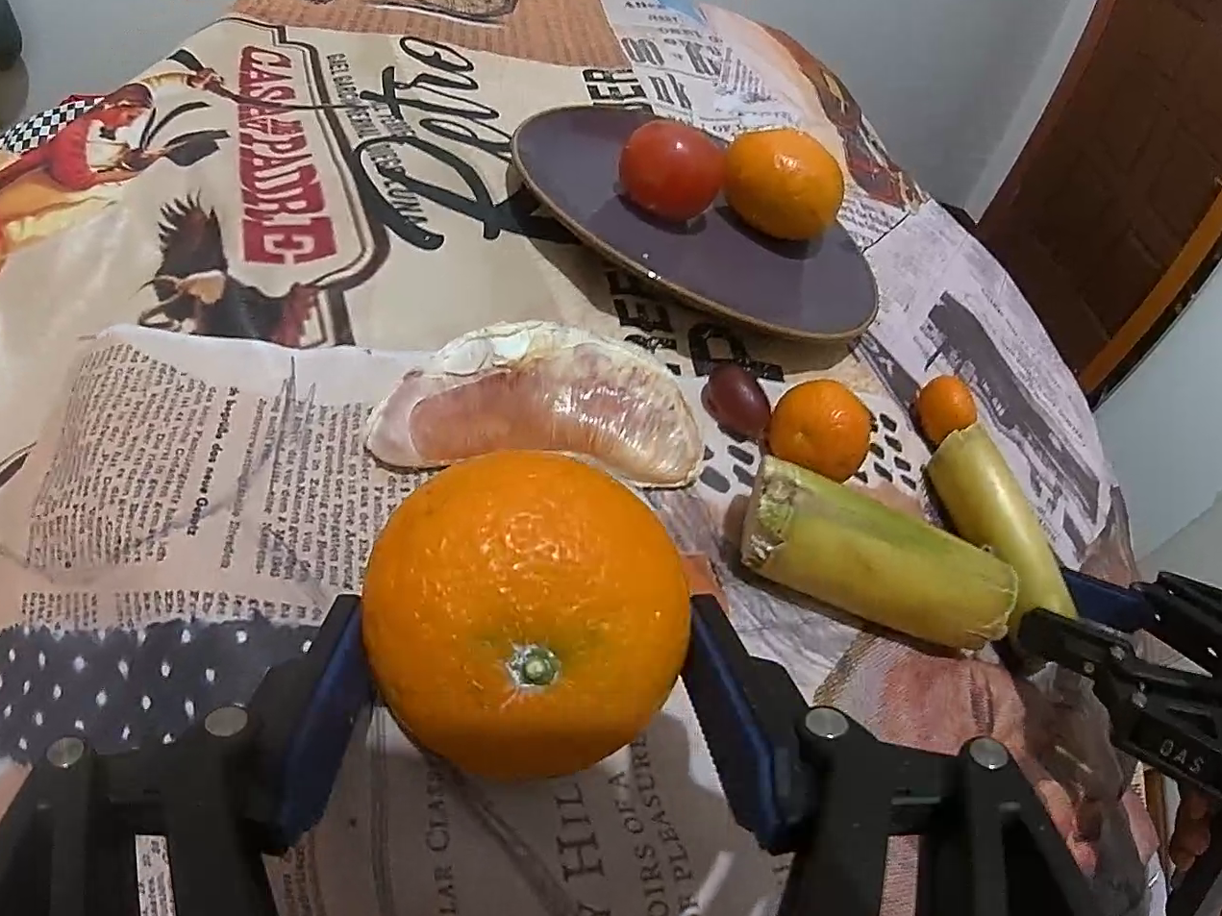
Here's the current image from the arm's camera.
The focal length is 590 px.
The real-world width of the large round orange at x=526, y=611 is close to 57 mm.
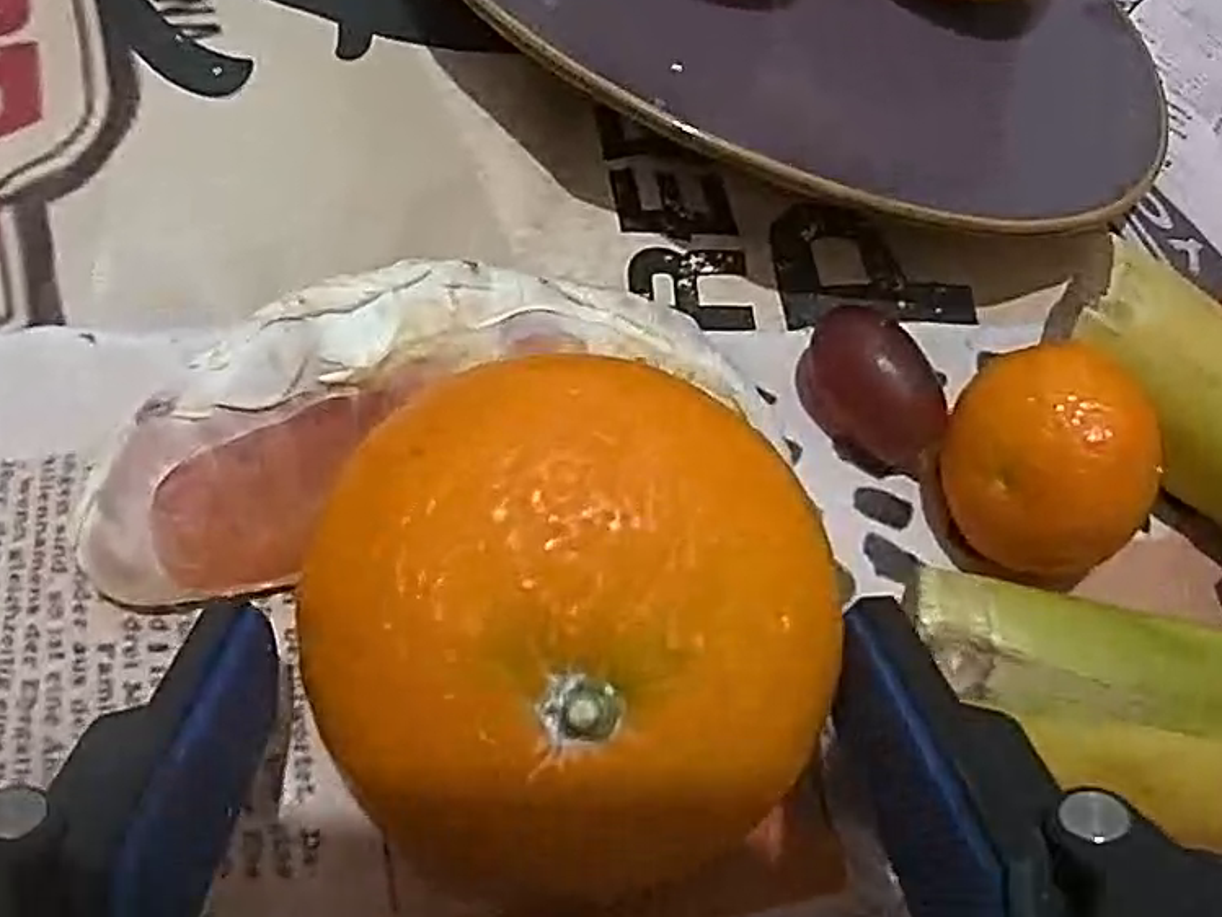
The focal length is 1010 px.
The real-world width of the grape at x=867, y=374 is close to 29 mm.
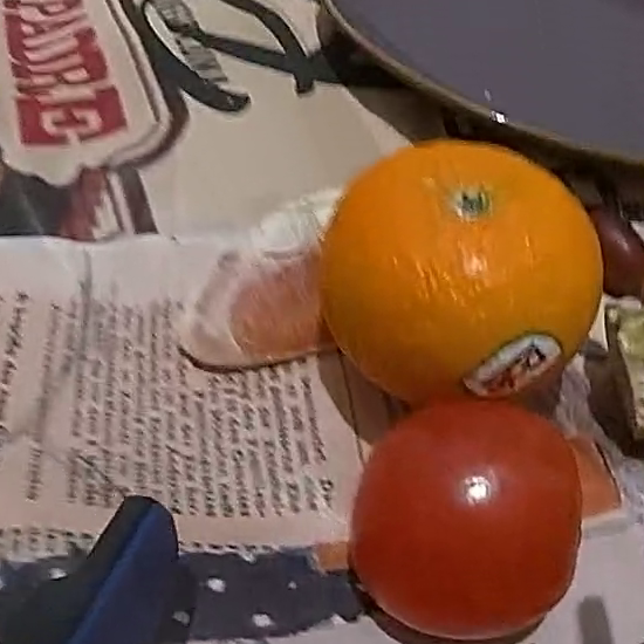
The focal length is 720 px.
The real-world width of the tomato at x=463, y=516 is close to 44 mm.
